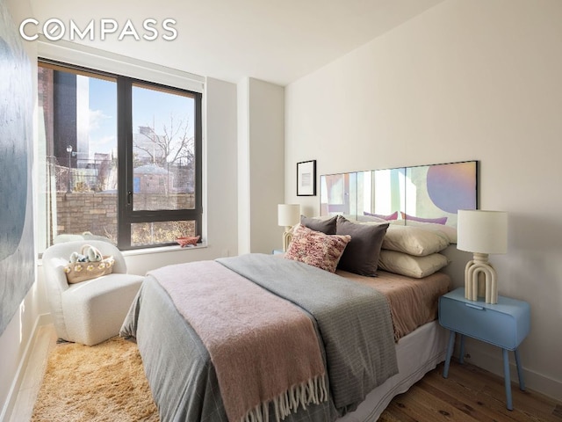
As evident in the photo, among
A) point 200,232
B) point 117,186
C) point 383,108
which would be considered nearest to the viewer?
point 383,108

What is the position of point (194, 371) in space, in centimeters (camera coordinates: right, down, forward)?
(-34, 64, 114)

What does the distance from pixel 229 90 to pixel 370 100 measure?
202cm

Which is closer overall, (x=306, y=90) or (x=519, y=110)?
(x=519, y=110)

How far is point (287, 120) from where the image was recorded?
399cm

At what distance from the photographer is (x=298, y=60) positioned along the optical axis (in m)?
3.28

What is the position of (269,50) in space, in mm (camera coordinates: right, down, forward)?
(-128, -1727, 3078)

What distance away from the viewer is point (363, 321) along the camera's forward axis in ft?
5.06

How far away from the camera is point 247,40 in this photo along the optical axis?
2875mm

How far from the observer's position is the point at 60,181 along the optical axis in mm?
3006

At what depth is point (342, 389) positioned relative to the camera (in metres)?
1.35

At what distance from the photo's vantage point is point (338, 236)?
2.32 metres

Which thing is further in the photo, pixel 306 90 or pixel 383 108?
pixel 306 90

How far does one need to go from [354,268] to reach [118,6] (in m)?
2.89

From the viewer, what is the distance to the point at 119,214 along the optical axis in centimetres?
337

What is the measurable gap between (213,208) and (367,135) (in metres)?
2.16

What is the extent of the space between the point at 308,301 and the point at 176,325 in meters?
0.68

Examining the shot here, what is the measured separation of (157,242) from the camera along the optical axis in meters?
3.65

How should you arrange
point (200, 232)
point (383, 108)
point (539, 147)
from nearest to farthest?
point (539, 147) < point (383, 108) < point (200, 232)

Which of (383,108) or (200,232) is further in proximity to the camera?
(200,232)

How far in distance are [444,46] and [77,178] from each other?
12.3 ft

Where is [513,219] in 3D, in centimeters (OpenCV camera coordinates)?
(160, 6, 197)

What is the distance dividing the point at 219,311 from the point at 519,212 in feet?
6.75
